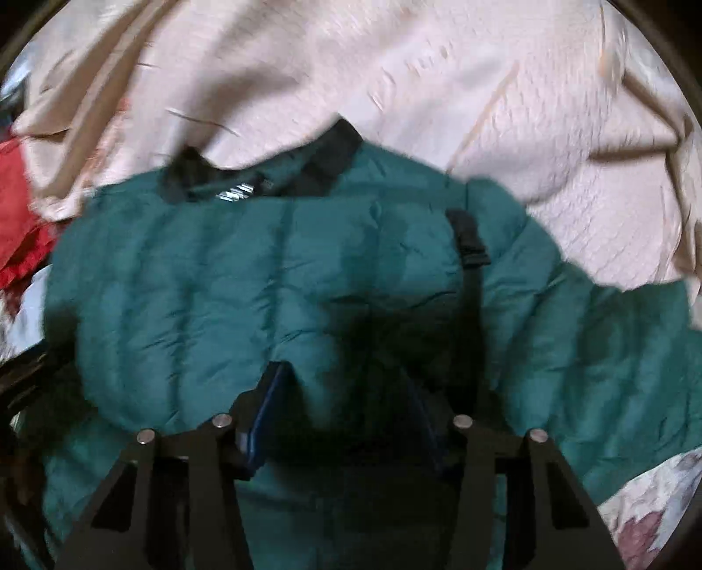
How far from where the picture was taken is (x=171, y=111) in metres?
0.15

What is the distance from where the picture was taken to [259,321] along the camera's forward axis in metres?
0.12

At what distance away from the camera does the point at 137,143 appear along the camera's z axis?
171mm

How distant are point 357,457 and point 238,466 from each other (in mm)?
57

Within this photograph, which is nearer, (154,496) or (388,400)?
(154,496)

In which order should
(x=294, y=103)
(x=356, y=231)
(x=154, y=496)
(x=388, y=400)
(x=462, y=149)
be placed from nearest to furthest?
1. (x=154, y=496)
2. (x=388, y=400)
3. (x=356, y=231)
4. (x=462, y=149)
5. (x=294, y=103)

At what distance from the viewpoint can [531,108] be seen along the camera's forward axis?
0.12 meters

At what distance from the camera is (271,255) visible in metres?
0.13

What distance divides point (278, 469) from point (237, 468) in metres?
0.05

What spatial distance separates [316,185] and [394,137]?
78 mm

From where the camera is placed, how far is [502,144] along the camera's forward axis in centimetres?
14.4

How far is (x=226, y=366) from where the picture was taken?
11.6 centimetres

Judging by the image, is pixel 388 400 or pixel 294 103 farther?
pixel 294 103

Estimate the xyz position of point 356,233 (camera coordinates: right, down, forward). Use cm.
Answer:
(0.8, -3.1, 12.8)

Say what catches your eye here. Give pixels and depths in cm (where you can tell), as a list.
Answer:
- jacket [263, 285]: 12.4 cm
- black strap [471, 245]

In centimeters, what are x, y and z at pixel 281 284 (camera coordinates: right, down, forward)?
(-2.7, -0.7, 12.3)

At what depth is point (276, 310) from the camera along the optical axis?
0.393 feet

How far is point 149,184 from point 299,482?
8.77 inches
